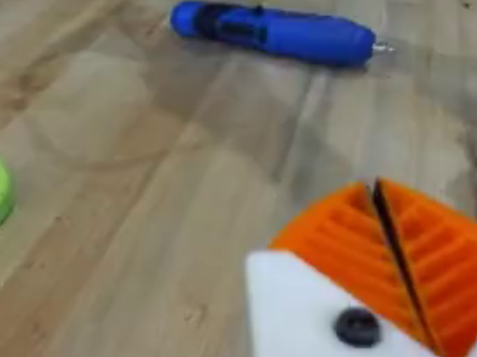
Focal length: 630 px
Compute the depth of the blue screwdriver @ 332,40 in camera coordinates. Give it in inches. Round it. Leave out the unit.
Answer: 23
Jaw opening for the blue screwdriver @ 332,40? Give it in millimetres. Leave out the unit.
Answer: 41
